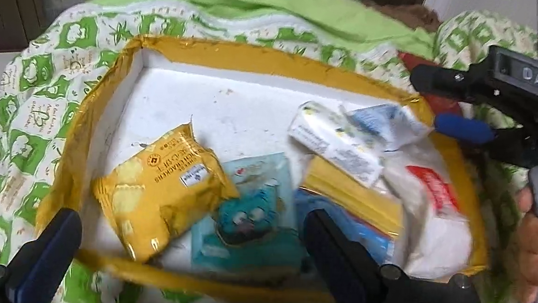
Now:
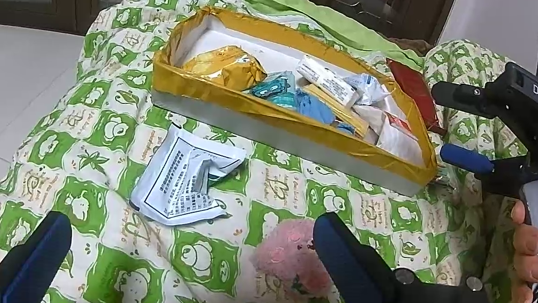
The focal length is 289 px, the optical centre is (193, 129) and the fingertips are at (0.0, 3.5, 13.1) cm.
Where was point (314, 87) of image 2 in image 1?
[321, 165]
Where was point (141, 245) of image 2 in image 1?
out of view
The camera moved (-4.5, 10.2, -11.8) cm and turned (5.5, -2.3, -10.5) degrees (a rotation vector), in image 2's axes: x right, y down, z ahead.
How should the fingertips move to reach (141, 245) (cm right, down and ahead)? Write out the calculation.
In image 1: out of view, so can't triangulate
Depth ≈ 16.1 cm
Right of the camera ≈ -3.1 cm
Down from the camera ≈ 6.9 cm
From the fingertips = (right, down, depth) - fingertips = (-3.1, 6.9, 16.1) - (0.0, 3.5, 13.1) = (-3.1, 3.4, 3.0) cm
Would the fingertips close on that exact spot? no
